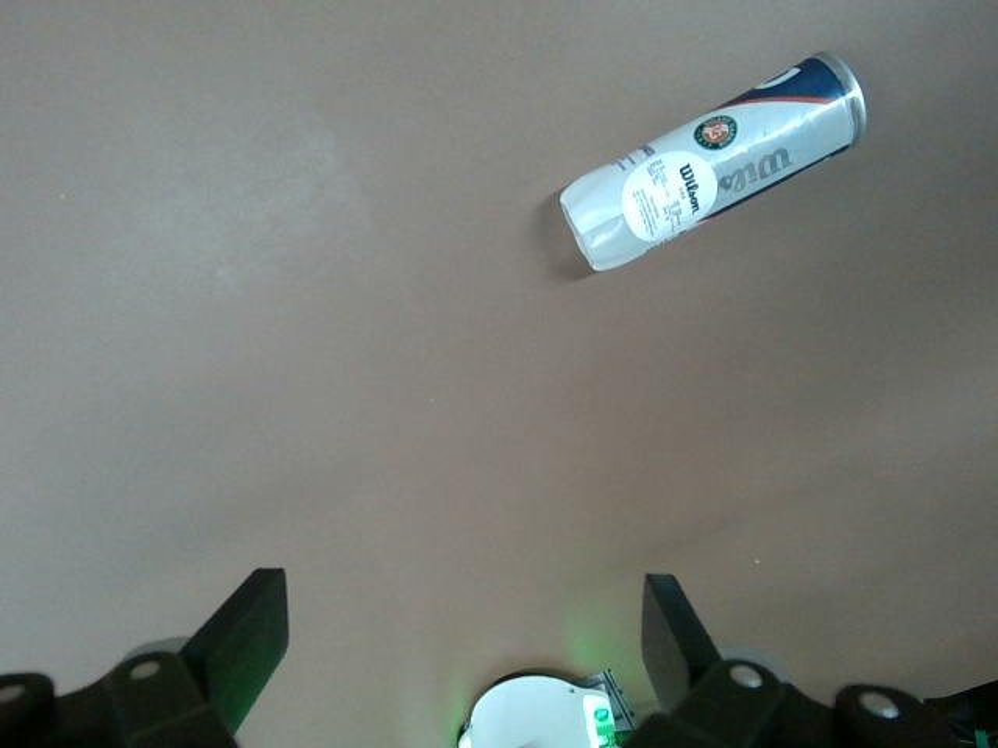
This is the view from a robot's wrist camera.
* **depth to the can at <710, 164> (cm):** 42.7
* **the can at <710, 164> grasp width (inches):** 2.7
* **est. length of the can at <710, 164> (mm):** 220
